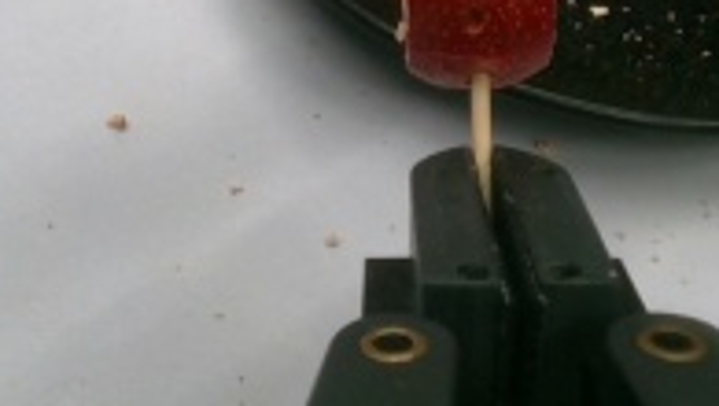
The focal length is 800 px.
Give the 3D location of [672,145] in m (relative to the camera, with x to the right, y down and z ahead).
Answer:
(0.077, -0.014, 0.192)

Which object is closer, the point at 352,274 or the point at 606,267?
the point at 606,267

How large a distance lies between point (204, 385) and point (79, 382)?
0.071ft

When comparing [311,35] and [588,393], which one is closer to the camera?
[588,393]

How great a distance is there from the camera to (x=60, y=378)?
5.68 inches

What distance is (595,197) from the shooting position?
18.0 cm

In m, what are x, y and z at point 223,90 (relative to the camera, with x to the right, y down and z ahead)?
(-0.032, -0.027, 0.190)

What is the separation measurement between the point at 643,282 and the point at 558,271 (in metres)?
0.098

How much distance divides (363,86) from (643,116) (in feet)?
0.220

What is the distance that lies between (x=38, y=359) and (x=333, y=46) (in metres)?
0.102

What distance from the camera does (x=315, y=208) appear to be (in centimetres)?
17.1

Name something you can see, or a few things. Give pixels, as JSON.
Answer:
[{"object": "thin wooden skewer", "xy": [481, 119]}]

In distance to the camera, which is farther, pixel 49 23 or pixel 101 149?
pixel 49 23

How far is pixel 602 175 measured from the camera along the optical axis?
18.4 cm

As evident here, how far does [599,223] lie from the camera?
175mm

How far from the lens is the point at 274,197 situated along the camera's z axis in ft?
0.565

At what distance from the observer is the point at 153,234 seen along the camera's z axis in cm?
16.4

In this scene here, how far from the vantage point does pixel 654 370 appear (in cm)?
6.6
